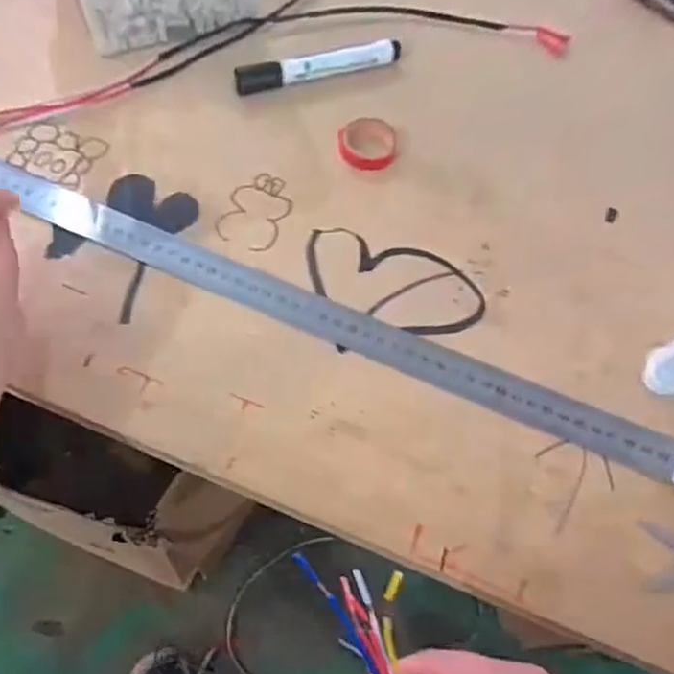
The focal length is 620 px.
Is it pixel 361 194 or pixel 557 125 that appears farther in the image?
pixel 557 125

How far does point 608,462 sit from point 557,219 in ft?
0.58

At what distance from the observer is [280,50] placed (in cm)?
52.2

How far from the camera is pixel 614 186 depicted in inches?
19.66

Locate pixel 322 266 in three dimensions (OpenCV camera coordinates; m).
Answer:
(-0.013, -0.043, 0.428)

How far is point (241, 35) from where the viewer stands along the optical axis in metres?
0.52

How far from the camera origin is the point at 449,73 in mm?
527

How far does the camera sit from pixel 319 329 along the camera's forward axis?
1.319 feet

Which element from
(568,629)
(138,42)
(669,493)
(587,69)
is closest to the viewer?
(568,629)

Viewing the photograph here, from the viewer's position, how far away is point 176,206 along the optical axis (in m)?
0.43

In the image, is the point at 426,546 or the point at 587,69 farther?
the point at 587,69

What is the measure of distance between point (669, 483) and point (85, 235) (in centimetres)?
39.5

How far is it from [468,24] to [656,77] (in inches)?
5.97

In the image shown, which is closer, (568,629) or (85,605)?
(568,629)

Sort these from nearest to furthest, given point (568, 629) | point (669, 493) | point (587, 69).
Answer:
1. point (568, 629)
2. point (669, 493)
3. point (587, 69)

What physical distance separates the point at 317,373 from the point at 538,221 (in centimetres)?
19.4

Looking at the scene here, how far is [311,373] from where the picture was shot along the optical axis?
38.5cm

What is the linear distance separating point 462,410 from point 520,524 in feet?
0.24

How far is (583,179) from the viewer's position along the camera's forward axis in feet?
1.64

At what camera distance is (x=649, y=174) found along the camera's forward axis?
508 mm

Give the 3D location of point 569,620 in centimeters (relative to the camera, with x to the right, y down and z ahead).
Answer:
(12.3, 15.4, 33.0)

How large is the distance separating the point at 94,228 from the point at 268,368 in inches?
6.14

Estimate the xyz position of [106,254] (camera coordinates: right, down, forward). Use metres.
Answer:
(-0.155, -0.052, 0.408)
